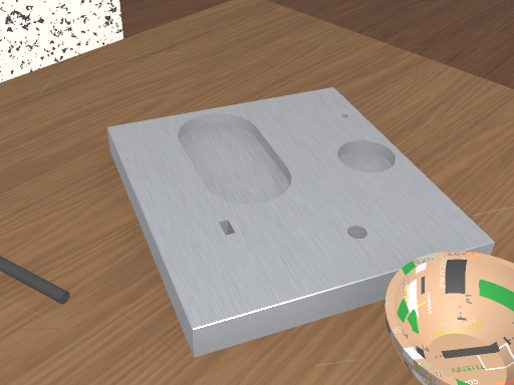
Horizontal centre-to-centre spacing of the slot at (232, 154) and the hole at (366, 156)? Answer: ~8.4 cm
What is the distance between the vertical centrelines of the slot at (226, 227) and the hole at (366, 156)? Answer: ~11.1 cm
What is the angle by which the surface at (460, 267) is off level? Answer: ~75°
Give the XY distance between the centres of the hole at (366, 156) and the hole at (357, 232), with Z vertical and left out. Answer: ~7.5 cm
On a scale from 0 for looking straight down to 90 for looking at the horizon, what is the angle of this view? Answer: ~53°
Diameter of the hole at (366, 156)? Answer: ~3.6 cm
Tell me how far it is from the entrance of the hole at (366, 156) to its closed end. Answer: ~0.8 cm
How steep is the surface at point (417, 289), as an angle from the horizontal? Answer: ~64°
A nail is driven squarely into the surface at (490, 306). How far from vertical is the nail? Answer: ~53°
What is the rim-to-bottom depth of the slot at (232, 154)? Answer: ~0.8 cm
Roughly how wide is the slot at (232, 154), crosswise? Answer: ~5.3 cm
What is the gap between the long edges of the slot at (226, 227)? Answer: ~0.5 cm
